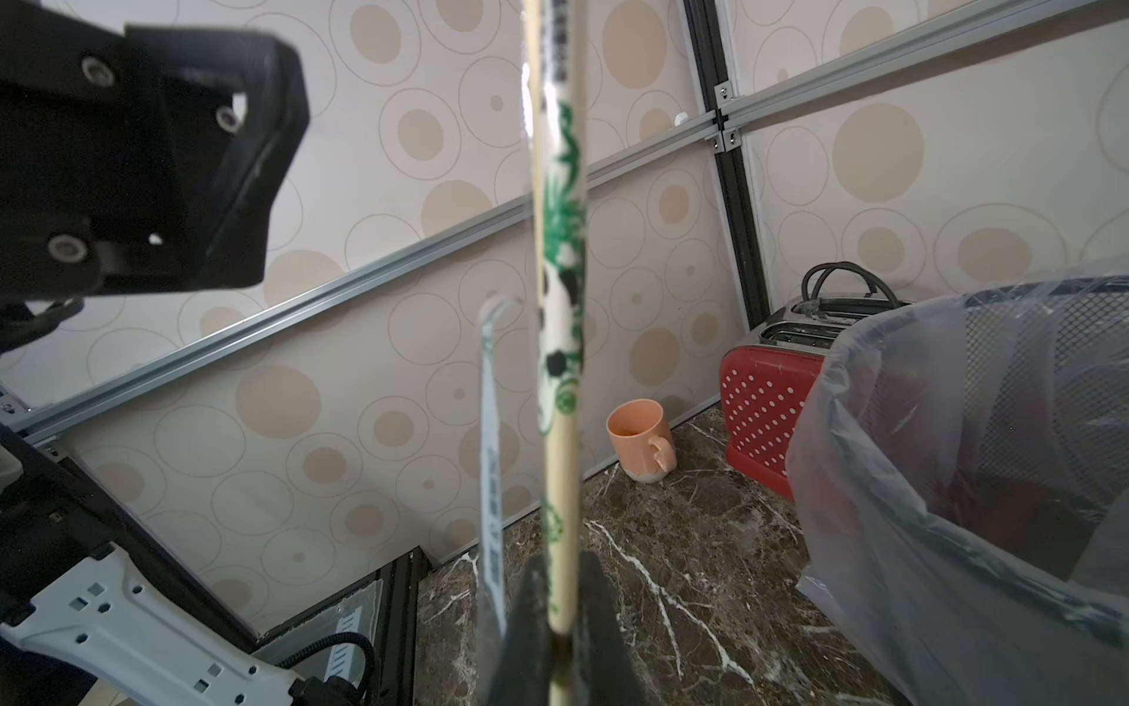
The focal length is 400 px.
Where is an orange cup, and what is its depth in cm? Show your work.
Location: (652, 466)
Opposite edges: (616, 450), (669, 432)
Apparent size = √((669 - 616)² + (450 - 432)²) = 56 px
True size ≈ 8.1 cm
Depth = focal length · true size / apparent size = 400 · 8.1 / 56 = 57.9 cm
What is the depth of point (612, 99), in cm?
58.9
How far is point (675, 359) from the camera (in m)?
0.745
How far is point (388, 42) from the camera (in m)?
0.491
